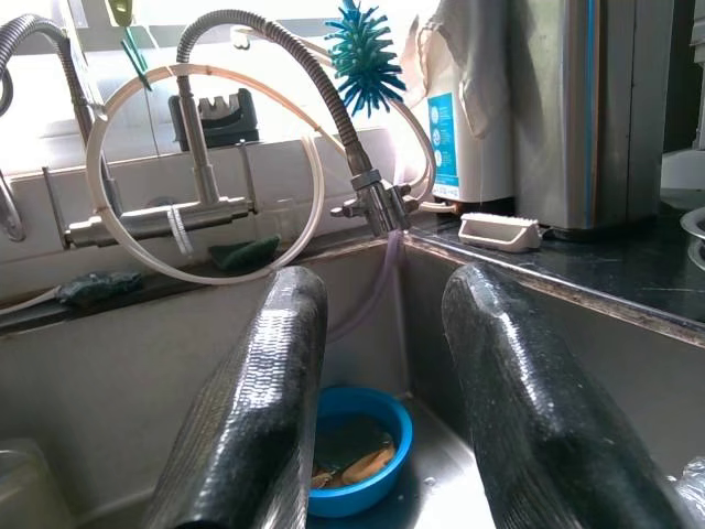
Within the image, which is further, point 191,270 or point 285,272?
point 191,270

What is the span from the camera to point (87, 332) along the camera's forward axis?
1.420ft

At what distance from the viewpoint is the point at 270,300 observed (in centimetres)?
7.8

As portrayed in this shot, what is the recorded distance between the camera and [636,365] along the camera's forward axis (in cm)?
27.1

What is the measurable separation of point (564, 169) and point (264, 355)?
1.320ft

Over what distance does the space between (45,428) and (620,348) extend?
0.512 metres

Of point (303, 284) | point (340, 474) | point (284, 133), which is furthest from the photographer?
point (284, 133)

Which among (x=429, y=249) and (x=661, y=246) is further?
(x=429, y=249)

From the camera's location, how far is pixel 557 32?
0.374m

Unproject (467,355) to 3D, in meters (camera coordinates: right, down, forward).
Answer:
(0.022, 0.017, 0.086)

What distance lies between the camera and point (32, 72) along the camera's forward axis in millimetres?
440

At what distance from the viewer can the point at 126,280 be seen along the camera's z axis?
17.48 inches

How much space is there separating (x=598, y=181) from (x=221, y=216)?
368mm

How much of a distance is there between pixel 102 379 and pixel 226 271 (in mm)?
164

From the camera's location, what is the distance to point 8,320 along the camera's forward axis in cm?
41.5

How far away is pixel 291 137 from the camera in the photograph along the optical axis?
0.532 m

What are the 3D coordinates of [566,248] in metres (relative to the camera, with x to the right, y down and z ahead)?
(0.184, -0.015, 0.386)

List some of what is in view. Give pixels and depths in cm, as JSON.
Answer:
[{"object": "coiled faucet", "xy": [203, 162], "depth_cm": 45.7}]
